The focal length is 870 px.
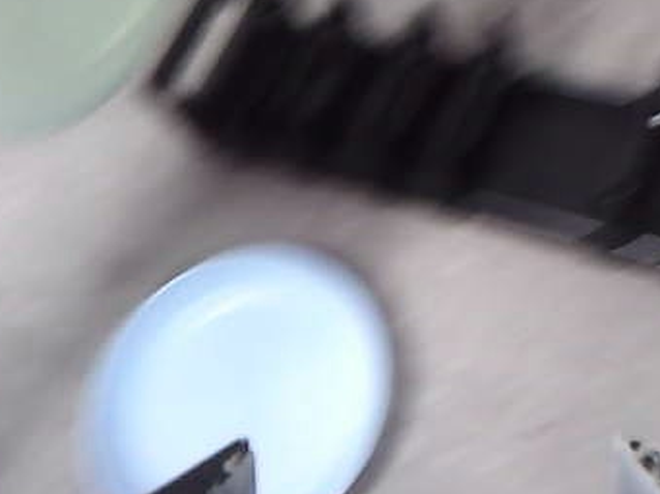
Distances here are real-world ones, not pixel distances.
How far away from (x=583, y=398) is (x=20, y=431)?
0.386 m

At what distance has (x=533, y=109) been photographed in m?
0.571

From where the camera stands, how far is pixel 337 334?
55.5cm

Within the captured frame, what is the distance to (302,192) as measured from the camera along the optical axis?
0.627 meters

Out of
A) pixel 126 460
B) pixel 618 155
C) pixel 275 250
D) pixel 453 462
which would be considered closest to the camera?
pixel 453 462

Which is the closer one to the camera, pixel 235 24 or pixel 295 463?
pixel 295 463

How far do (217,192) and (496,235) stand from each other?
217 millimetres

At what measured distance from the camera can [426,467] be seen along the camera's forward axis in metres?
0.501

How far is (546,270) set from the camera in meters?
0.526

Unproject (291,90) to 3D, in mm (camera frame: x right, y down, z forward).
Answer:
(-26, -109, 622)

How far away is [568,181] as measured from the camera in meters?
0.538

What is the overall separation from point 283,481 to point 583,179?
26.2 centimetres

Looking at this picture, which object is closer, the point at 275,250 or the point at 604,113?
the point at 604,113

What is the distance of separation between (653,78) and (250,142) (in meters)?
0.278

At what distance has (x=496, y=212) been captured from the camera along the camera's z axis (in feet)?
1.760

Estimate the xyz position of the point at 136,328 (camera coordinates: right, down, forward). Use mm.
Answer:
(-126, 54, 595)

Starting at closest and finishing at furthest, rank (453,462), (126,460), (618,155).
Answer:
(453,462)
(618,155)
(126,460)

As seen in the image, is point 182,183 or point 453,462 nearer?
point 453,462

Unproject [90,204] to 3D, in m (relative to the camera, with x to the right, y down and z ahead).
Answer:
(-0.180, -0.031, 0.700)

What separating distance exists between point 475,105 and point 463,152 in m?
0.030

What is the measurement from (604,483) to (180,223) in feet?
1.170

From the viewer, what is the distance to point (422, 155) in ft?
1.891

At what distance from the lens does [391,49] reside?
0.628 meters
